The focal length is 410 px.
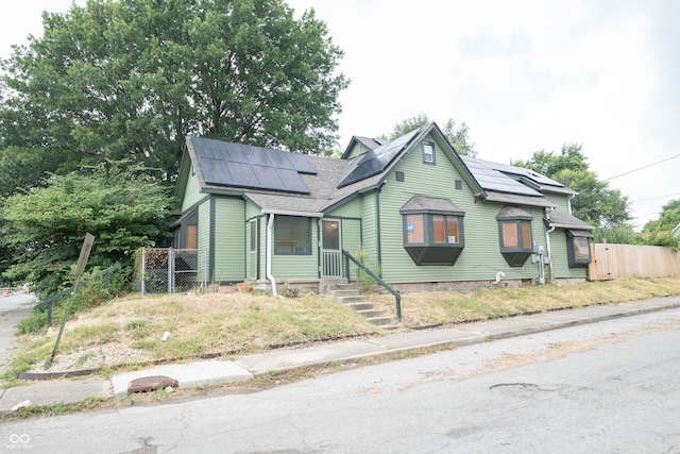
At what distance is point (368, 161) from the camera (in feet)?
55.3

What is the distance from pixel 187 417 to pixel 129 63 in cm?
2284

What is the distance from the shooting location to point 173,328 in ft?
28.5

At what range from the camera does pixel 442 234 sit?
14.7m

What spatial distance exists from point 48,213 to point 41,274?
2.94 m

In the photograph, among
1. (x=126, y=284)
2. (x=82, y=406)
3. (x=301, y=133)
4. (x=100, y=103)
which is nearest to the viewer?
(x=82, y=406)

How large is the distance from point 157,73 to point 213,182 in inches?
413

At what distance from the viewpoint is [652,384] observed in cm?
538

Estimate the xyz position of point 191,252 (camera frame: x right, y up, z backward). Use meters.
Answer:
(-5.79, -1.00, -15.92)

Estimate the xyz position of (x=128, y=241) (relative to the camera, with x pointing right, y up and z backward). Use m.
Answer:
(-7.63, -0.54, -14.68)

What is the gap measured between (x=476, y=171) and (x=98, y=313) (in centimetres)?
1652

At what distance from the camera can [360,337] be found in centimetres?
955

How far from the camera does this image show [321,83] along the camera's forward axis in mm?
28844

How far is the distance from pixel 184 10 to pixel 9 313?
60.5 feet

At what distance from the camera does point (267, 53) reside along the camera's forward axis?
25.8m

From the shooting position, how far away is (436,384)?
5922 mm

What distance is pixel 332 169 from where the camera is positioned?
19.3 meters

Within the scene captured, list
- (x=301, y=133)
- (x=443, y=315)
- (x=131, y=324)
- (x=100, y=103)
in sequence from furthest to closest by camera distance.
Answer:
(x=301, y=133)
(x=100, y=103)
(x=443, y=315)
(x=131, y=324)

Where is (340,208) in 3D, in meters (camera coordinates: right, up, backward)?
(0.02, 0.65, -14.62)

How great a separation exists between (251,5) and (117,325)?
71.6 ft

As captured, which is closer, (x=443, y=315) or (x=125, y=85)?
(x=443, y=315)

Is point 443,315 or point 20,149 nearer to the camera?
point 443,315
